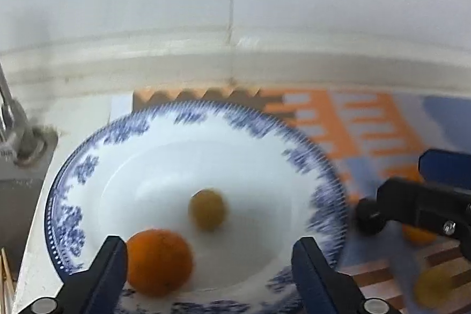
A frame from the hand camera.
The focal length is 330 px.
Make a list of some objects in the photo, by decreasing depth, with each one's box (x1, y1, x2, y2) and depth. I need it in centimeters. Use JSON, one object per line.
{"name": "small yellow-brown fruit", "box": [188, 189, 227, 232], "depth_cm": 21.4}
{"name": "orange fruit", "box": [126, 229, 193, 297], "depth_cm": 16.6}
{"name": "small yellow-brown fruit", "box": [414, 264, 454, 309], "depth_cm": 16.3}

